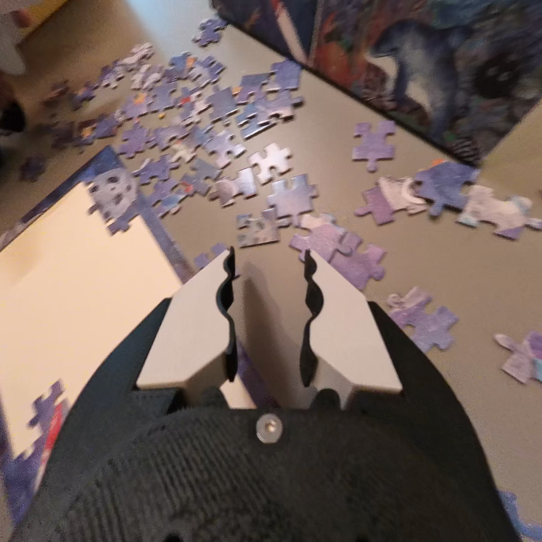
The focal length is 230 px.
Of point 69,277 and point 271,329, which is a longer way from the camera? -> point 69,277
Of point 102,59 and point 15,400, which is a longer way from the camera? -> point 102,59
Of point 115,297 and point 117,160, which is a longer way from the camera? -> point 117,160
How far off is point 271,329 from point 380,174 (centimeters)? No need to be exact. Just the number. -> 13
